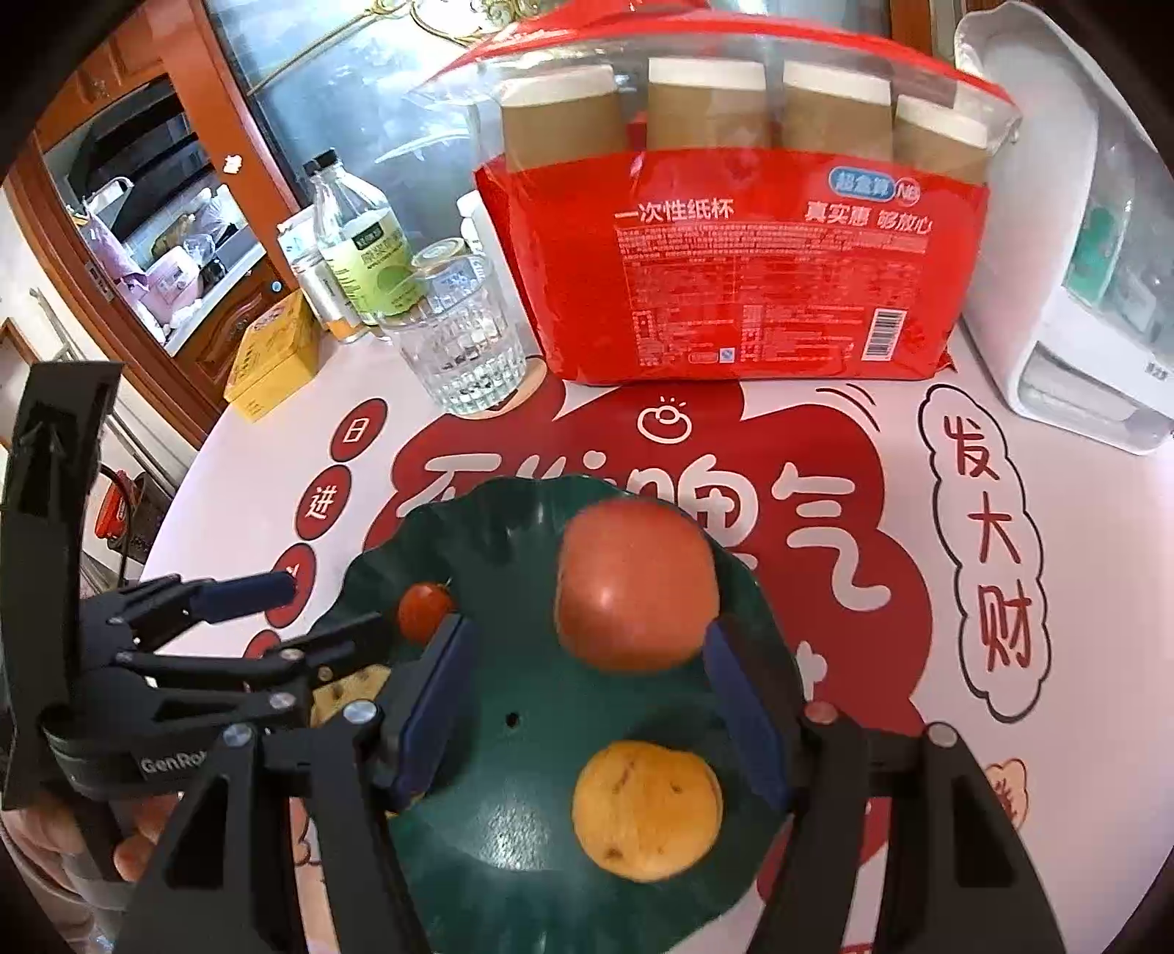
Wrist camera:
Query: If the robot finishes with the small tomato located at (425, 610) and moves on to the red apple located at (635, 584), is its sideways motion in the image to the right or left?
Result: right
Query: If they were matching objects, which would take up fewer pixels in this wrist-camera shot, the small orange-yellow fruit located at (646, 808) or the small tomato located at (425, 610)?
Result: the small tomato
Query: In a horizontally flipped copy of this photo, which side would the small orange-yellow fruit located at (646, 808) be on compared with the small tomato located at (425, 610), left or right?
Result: left
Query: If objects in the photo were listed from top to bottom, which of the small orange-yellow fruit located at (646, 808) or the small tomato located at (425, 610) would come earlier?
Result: the small tomato
